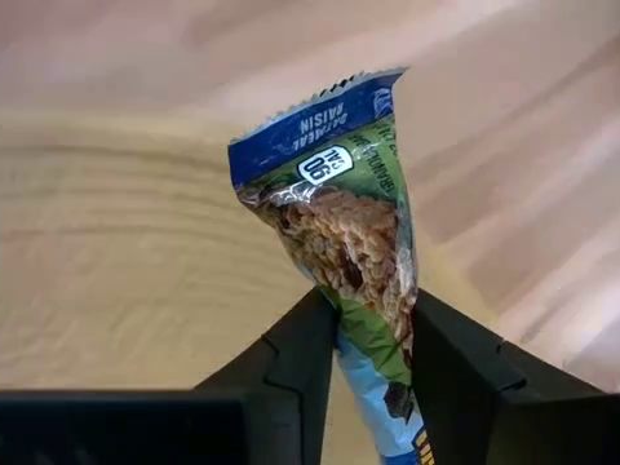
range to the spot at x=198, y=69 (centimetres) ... 12.7
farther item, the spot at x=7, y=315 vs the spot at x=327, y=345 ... spot at x=7, y=315
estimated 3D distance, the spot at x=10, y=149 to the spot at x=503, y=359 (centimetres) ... 12.5
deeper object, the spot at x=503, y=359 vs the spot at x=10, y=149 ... spot at x=10, y=149
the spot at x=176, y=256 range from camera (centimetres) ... 13.0
